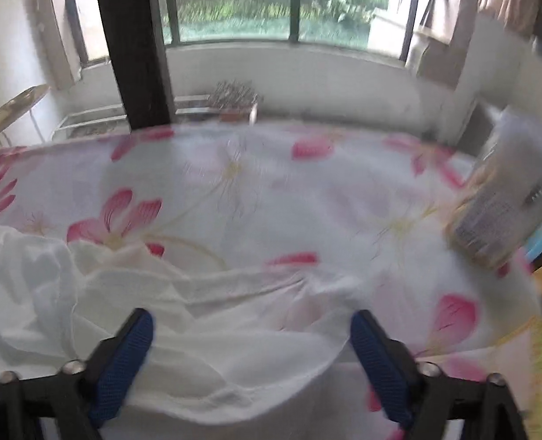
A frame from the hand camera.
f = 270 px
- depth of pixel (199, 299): 150 millimeters.
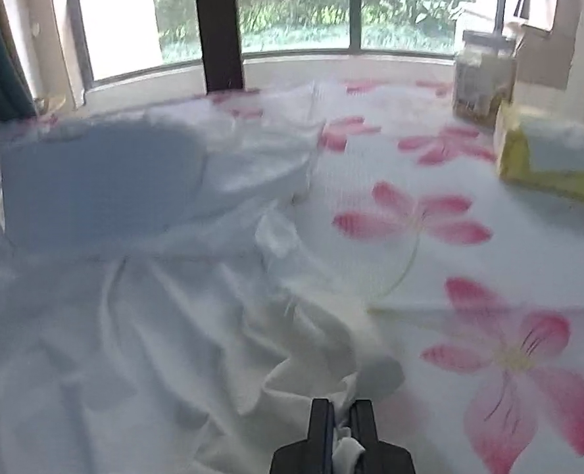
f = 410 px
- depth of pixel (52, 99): 1174 millimeters.
